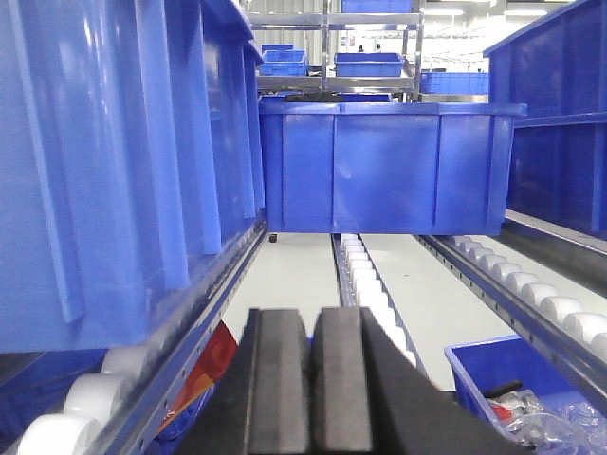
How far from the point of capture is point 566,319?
0.329 metres

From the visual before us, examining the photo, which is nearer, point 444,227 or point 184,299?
point 184,299

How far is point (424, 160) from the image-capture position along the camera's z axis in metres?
0.618

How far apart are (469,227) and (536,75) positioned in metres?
0.281

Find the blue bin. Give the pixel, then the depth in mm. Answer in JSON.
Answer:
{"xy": [114, 161], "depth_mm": 199}

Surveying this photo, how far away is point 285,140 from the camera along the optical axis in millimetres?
609

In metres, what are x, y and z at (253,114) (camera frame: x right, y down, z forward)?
(-0.058, -0.116, 0.553)

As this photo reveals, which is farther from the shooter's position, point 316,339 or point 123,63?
point 123,63

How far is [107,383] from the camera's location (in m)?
0.248

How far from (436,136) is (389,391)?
0.573 metres

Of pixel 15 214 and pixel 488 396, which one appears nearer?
pixel 15 214

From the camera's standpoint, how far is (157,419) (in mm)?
272

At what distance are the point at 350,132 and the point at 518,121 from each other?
328mm

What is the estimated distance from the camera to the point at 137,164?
21.8 centimetres

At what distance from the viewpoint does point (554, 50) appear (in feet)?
2.194

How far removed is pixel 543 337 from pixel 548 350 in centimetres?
1.0

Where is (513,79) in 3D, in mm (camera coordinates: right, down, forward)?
(351, -223, 791)

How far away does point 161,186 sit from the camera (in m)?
0.234
